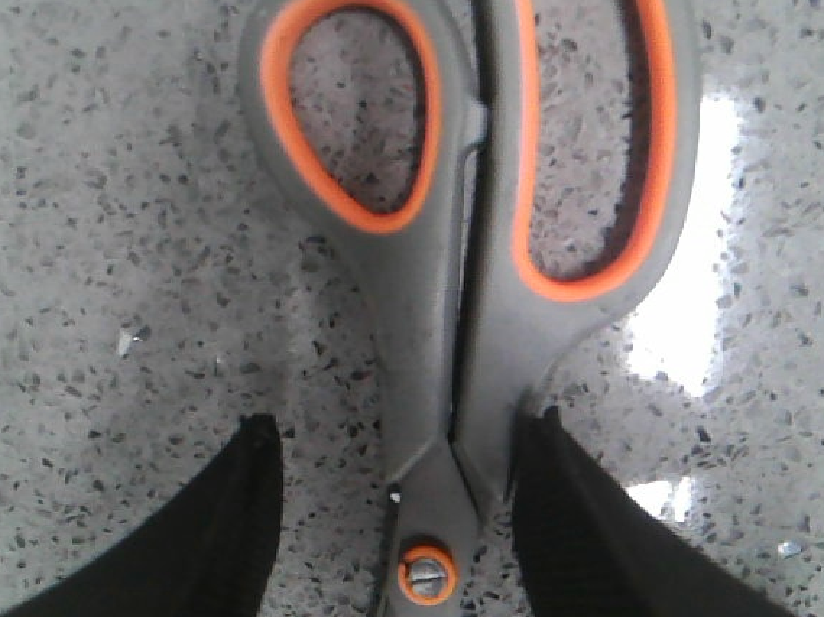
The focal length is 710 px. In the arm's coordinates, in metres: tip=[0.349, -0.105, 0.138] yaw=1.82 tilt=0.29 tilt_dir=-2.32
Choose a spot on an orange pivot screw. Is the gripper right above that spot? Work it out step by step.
Orange pivot screw: pixel (428, 574)
Where the gripper would land: (410, 442)
Offset right in the picture: about 0.004 m
Offset up in the picture: about -0.024 m
Picture right, in the arm's axes = (cos(yaw), sin(yaw)) = (cos(1.82), sin(1.82)) = (-0.247, 0.969)
Picture up, in the arm's axes = (-sin(yaw), cos(yaw)) = (-0.969, -0.247)
Move = offset right * picture right + offset up * picture up = 0.004 * (-0.247, 0.969) + (-0.024) * (-0.969, -0.247) = (0.022, 0.010) m
New position = tip + move = (0.349, -0.105) + (0.022, 0.010) = (0.371, -0.095) m
Distance to move = sqrt(0.022^2 + 0.010^2) = 0.024 m
Lined up (within 0.02 m)? 0.024 >= 0.02, so no
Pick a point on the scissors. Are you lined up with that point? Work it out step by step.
Scissors: pixel (419, 295)
Where the gripper would land: (410, 442)
Offset right in the picture: about 0.001 m
Offset up in the picture: about 0.027 m
Picture right, in the arm's axes = (cos(yaw), sin(yaw)) = (cos(1.82), sin(1.82)) = (-0.247, 0.969)
Picture up, in the arm's axes = (-sin(yaw), cos(yaw)) = (-0.969, -0.247)
Move = offset right * picture right + offset up * picture up = 0.001 * (-0.247, 0.969) + 0.027 * (-0.969, -0.247) = (-0.026, -0.006) m
New position = tip + move = (0.349, -0.105) + (-0.026, -0.006) = (0.323, -0.111) m
Distance to move = sqrt((-0.026)^2 + (-0.006)^2) = 0.027 m
Lined up (within 0.02 m)? 0.027 >= 0.02, so no
